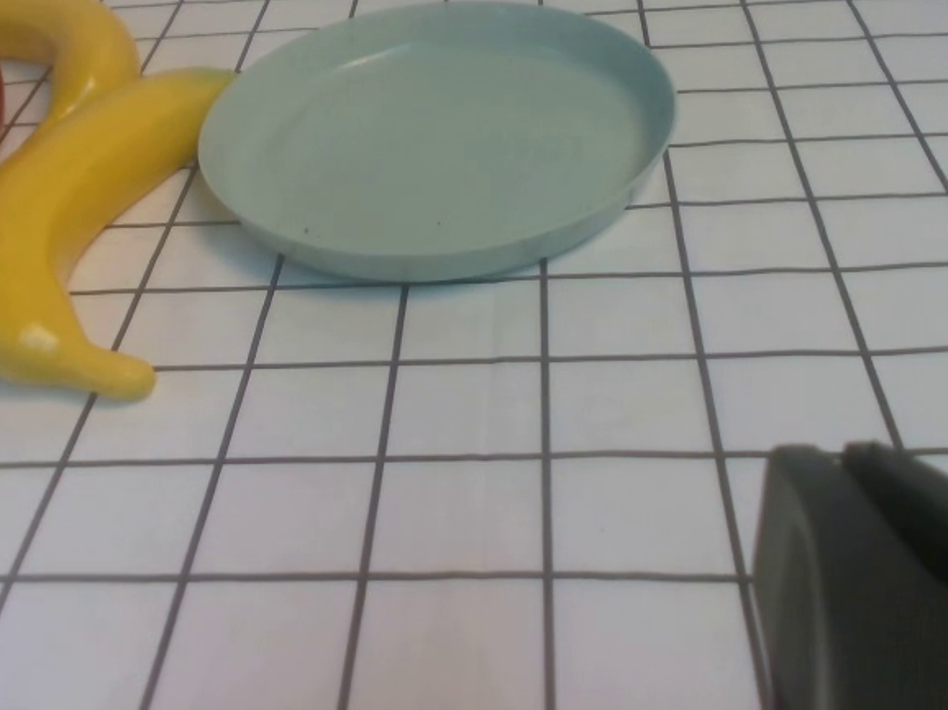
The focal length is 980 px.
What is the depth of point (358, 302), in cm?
34.1
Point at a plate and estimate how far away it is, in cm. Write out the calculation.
Pixel: (448, 140)
Endpoints: (199, 156), (672, 128)
Span in the image = sqrt((672 - 199)**2 + (156 - 128)**2) = 474 px
True span ~ 18.1 cm
Distance from the camera = focal length * true span / span in the image = 980 * 18.1 / 474 = 37.4 cm
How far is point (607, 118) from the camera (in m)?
0.405
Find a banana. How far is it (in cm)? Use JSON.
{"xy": [35, 213], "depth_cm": 33.3}
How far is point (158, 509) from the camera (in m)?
0.280
